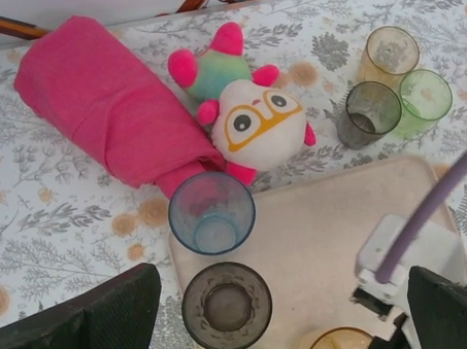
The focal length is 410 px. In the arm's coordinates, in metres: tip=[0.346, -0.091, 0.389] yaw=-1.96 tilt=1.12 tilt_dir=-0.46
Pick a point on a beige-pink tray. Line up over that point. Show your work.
Beige-pink tray: pixel (313, 233)
Where the gripper would land: (246, 309)
Gap right in the picture ≈ 0.088 m
Gap up in the picture ≈ 0.101 m
Picture right, in the arm's axes = (cos(yaw), sin(yaw)) = (cos(-1.96), sin(-1.96)) = (-0.379, -0.925)
Picture up, in the arm's axes = (-sin(yaw), cos(yaw)) = (0.925, -0.379)
Move = gap right * picture right + gap up * picture up = 0.088 * (-0.379, -0.925) + 0.101 * (0.925, -0.379) = (0.060, -0.120) m
Goal = tip + move = (0.346, -0.091) + (0.060, -0.120) = (0.406, -0.211) m
Distance to move = sqrt(0.060^2 + (-0.120)^2) = 0.134 m
Lined up before the move (within 0.02 m)? 0.134 >= 0.02, so no
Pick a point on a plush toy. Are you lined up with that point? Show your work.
Plush toy: pixel (253, 118)
Where the gripper would land: (246, 309)
Gap right in the picture ≈ 0.001 m
Gap up in the picture ≈ 0.219 m
Picture right, in the arm's axes = (cos(yaw), sin(yaw)) = (cos(-1.96), sin(-1.96)) = (-0.379, -0.925)
Picture up, in the arm's axes = (-sin(yaw), cos(yaw)) = (0.925, -0.379)
Move = gap right * picture right + gap up * picture up = 0.001 * (-0.379, -0.925) + 0.219 * (0.925, -0.379) = (0.202, -0.084) m
Goal = tip + move = (0.346, -0.091) + (0.202, -0.084) = (0.548, -0.175) m
Distance to move = sqrt(0.202^2 + (-0.084)^2) = 0.219 m
Lined up (within 0.02 m)? 0.219 >= 0.02, so no
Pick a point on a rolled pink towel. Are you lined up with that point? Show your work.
Rolled pink towel: pixel (108, 98)
Where the gripper would land: (246, 309)
Gap right in the picture ≈ -0.169 m
Gap up in the picture ≈ 0.238 m
Picture right, in the arm's axes = (cos(yaw), sin(yaw)) = (cos(-1.96), sin(-1.96)) = (-0.379, -0.925)
Picture up, in the arm's axes = (-sin(yaw), cos(yaw)) = (0.925, -0.379)
Move = gap right * picture right + gap up * picture up = -0.169 * (-0.379, -0.925) + 0.238 * (0.925, -0.379) = (0.284, 0.066) m
Goal = tip + move = (0.346, -0.091) + (0.284, 0.066) = (0.630, -0.025) m
Distance to move = sqrt(0.284^2 + 0.066^2) = 0.292 m
Lined up (within 0.02 m)? 0.292 >= 0.02, so no
